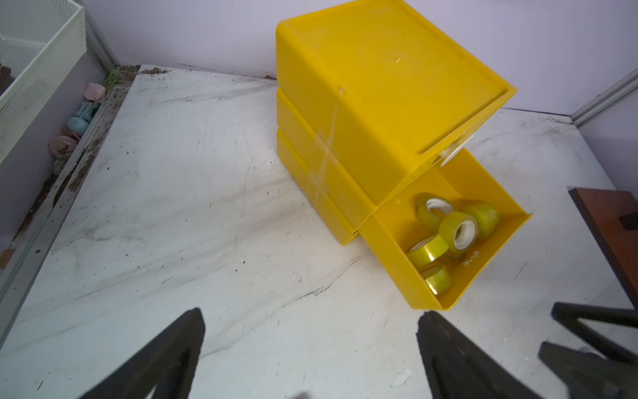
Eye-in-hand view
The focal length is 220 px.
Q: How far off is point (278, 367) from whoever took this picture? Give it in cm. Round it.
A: Approx. 29 centimeters.
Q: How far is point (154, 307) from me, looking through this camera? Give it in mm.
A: Approx. 304 millimeters.
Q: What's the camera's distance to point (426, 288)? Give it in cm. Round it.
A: Approx. 23 centimeters.
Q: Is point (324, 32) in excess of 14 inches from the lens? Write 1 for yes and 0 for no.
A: 0
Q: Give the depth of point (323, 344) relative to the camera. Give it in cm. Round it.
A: Approx. 31 centimeters.
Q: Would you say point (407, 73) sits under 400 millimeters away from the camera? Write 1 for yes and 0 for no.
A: 1
